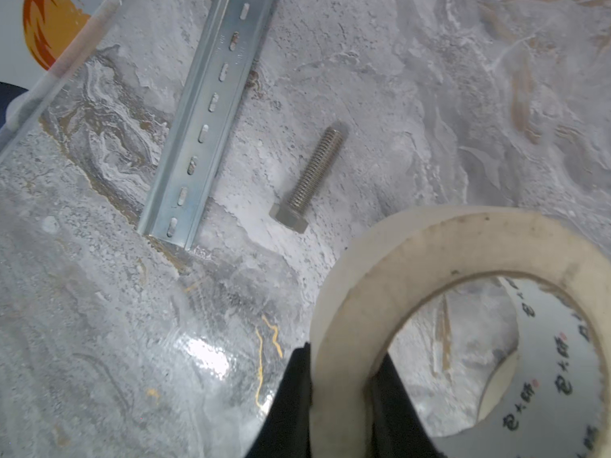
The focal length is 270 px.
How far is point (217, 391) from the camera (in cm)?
17.6
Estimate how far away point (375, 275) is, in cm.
7.6
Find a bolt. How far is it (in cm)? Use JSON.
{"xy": [288, 212], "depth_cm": 16.2}
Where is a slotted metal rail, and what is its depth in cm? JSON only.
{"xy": [242, 5], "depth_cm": 17.6}
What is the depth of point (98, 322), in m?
0.174
